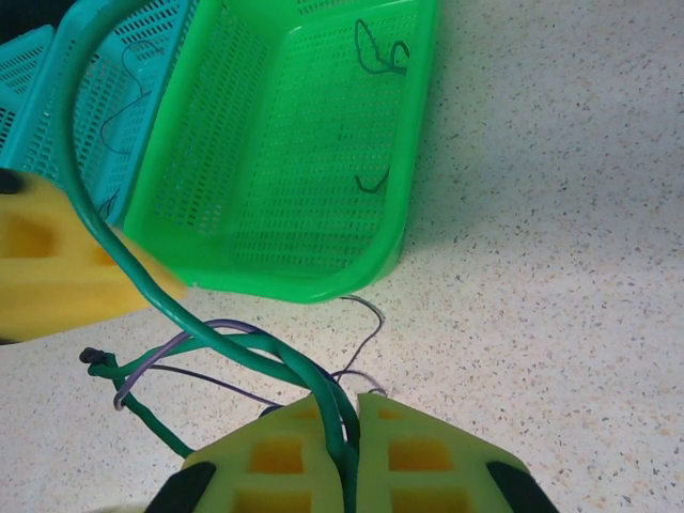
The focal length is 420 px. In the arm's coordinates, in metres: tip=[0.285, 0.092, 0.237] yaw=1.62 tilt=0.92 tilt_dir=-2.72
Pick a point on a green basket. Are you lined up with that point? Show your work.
Green basket: pixel (267, 280)
Going straight down, the gripper lands at: (491, 421)
Offset right in the picture: about -0.121 m
Offset up in the picture: about 0.090 m
Picture right, in the arm's axes = (cos(yaw), sin(yaw)) = (cos(1.62), sin(1.62)) = (-0.049, 0.999)
Picture up, in the arm's axes = (-sin(yaw), cos(yaw)) = (-0.999, -0.049)
Move = offset right * picture right + offset up * picture up = -0.121 * (-0.049, 0.999) + 0.090 * (-0.999, -0.049) = (-0.084, -0.125) m
New position = tip + move = (0.285, 0.092) + (-0.084, -0.125) = (0.201, -0.033) m
Distance to move = sqrt((-0.084)^2 + (-0.125)^2) = 0.151 m
Lined up (within 0.02 m)? 0.151 >= 0.02, so no
